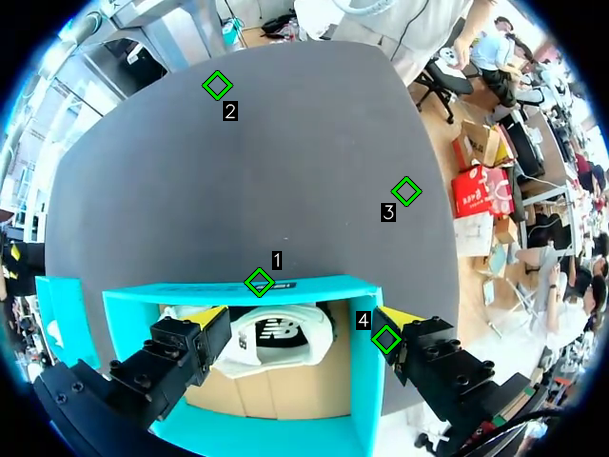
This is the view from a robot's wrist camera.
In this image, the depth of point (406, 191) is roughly thirteen inches.
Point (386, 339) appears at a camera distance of three inches.
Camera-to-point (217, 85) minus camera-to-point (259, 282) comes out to three inches.
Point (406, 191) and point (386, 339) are twelve inches apart.
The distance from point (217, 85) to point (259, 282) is nineteen inches.
